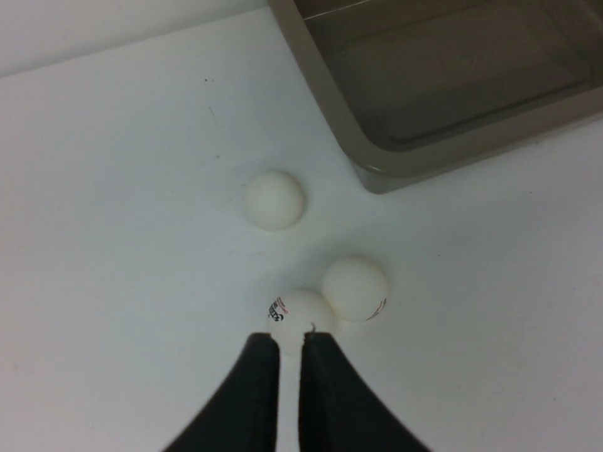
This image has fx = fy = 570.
<question>Straight-line distance, the surface at (250, 89) to the surface at (249, 44)? I need it in millimeters.</question>
<answer>Somewhere around 45 mm.</answer>
<question>Straight-line distance, the surface at (598, 398) to the surface at (405, 66)? I need it in millimeters.</question>
<answer>Somewhere around 272 mm.</answer>
<question>Straight-line distance, the surface at (293, 331) to the surface at (437, 182)? I need it in millimeters.</question>
<answer>Somewhere around 156 mm.</answer>
<question>depth of the surface at (249, 44)
I need it in millimeters.</question>
<answer>The surface at (249, 44) sits about 457 mm away.</answer>
<question>Is it the case that the surface at (250, 89) lies farther from the camera than the surface at (598, 398)? Reply YES or NO.</question>
<answer>YES.</answer>
<question>Guess how far the surface at (437, 182) is from the lens. I need it in millimeters.</question>
<answer>Maybe 410 mm.</answer>
